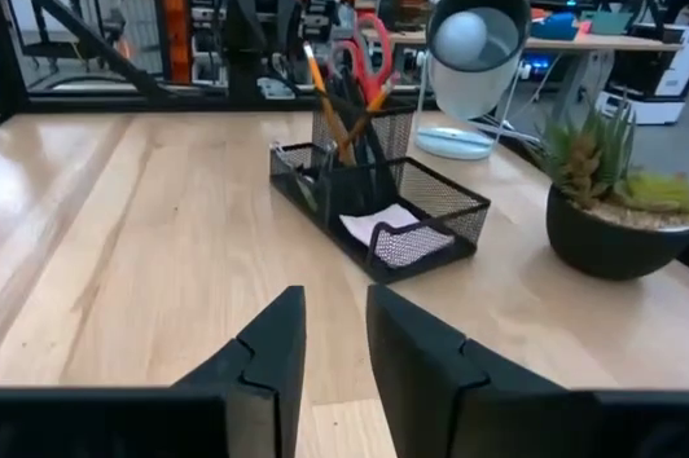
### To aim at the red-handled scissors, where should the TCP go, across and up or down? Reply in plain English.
The move is 2.6 in right and 2.1 in up.

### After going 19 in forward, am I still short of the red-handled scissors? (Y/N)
N

